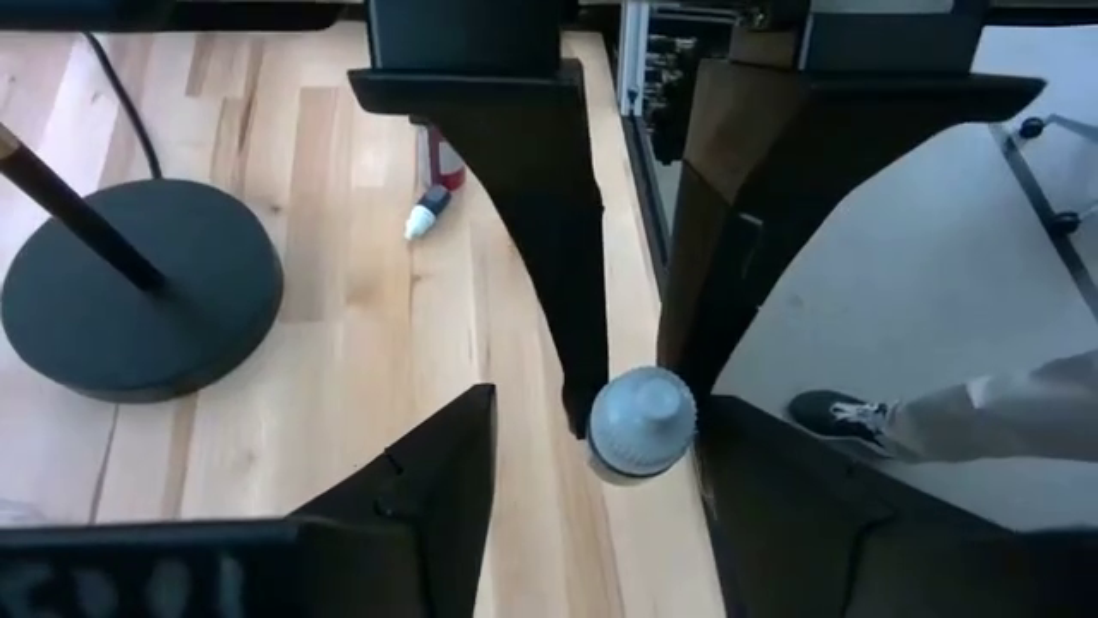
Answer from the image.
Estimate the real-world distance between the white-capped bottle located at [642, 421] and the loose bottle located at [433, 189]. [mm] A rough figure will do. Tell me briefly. ~367 mm
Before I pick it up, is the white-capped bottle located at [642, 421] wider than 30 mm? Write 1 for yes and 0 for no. 0
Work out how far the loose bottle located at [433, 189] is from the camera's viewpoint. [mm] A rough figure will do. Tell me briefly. That's 419 mm.
